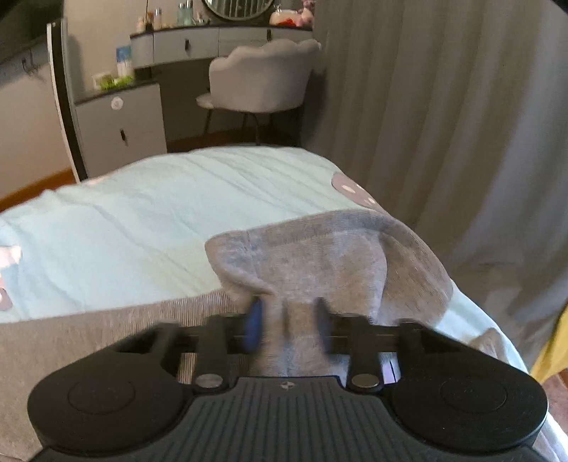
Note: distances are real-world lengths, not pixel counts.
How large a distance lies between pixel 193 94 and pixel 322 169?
3.342 ft

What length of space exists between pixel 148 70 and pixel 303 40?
0.743 meters

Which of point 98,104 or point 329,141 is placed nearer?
point 98,104

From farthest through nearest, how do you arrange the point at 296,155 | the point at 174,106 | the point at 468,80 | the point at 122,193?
the point at 174,106
the point at 468,80
the point at 296,155
the point at 122,193

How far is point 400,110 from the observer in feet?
2.525

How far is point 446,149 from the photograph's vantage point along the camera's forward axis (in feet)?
2.128

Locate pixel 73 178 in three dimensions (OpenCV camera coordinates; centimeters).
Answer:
(-122.1, -31.8, 116.0)

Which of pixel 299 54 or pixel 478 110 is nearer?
pixel 478 110

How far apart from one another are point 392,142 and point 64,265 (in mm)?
953

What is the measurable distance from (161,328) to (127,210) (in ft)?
0.651

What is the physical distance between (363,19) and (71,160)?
1487mm

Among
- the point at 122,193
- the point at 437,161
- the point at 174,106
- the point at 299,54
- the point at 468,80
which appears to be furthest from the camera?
the point at 174,106

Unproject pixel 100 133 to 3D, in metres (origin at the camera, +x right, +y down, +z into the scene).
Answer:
(-0.819, -0.441, 0.915)

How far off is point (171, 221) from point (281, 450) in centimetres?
22.1

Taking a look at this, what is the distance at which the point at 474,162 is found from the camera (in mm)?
562

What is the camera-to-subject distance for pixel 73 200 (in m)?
0.244

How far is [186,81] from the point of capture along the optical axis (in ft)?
3.323

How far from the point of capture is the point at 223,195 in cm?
26.1

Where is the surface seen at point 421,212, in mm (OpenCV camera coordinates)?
(454, -66, 794)

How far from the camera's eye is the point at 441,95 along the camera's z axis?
601 millimetres

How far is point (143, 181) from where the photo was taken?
10.73 inches

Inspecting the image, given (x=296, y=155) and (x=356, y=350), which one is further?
(x=296, y=155)

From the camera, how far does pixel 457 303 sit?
194mm
